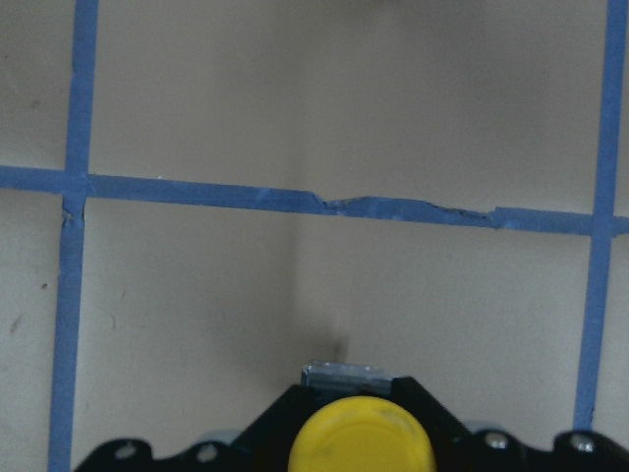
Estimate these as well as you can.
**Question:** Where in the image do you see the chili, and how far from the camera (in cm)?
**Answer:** This photo doesn't show any chili.

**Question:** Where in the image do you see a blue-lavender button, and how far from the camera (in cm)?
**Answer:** I don't see a blue-lavender button.

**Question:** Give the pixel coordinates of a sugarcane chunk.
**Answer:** I can't spot any sugarcane chunk.

